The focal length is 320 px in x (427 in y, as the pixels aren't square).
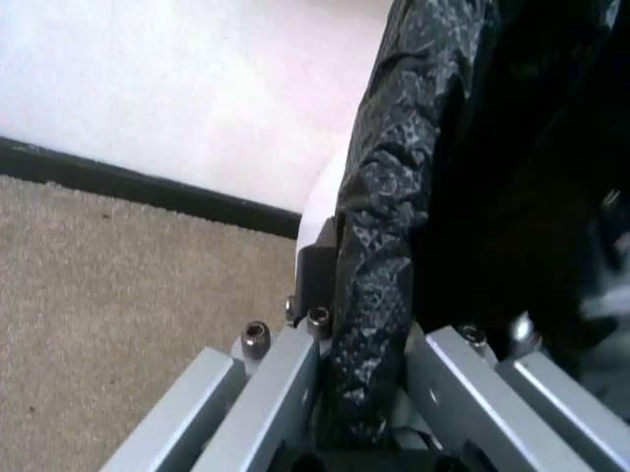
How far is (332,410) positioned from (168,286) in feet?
1.545

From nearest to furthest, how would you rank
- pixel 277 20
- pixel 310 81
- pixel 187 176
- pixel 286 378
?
pixel 286 378
pixel 277 20
pixel 310 81
pixel 187 176

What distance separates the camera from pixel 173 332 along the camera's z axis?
1.532 ft

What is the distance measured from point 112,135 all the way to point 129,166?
4.8 centimetres

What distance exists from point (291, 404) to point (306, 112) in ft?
1.434

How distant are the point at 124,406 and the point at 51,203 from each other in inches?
10.07

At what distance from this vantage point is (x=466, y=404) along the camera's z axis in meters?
0.071

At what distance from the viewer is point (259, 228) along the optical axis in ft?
2.048

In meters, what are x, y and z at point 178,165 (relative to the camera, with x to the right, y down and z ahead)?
(-0.215, -0.084, 0.503)

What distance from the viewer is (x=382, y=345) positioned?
8.3 cm

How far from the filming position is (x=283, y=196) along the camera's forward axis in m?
0.587

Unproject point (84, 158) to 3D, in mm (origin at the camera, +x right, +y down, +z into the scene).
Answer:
(-338, -85, 462)

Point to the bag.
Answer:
[379,247]

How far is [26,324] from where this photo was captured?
389mm

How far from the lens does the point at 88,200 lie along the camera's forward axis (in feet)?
1.606

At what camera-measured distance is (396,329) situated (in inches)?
3.32

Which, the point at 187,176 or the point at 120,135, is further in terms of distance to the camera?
the point at 187,176

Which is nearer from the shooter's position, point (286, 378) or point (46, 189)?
point (286, 378)
